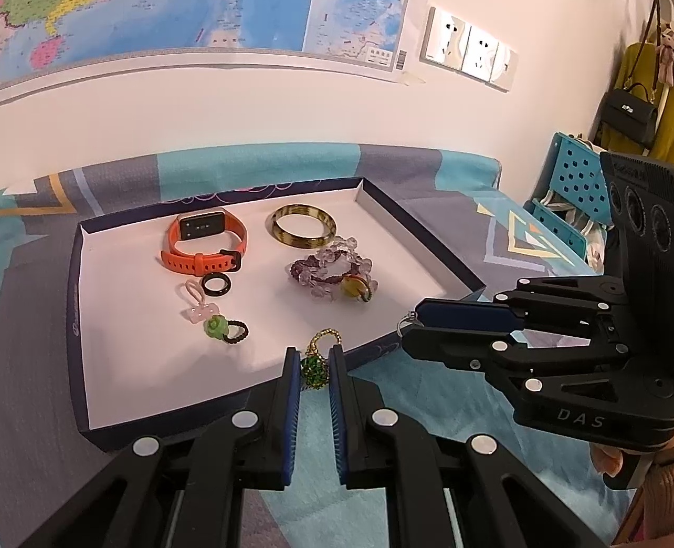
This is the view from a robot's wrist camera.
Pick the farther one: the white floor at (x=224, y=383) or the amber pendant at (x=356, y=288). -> The amber pendant
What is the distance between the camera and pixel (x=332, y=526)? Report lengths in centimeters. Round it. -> 13 centimeters
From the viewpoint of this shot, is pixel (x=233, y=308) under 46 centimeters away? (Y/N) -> Y
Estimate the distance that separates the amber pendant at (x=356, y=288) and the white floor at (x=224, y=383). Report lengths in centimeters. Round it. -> 11 centimeters
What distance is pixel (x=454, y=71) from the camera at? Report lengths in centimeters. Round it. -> 41 centimeters
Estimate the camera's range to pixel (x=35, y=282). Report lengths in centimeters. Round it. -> 18 centimeters
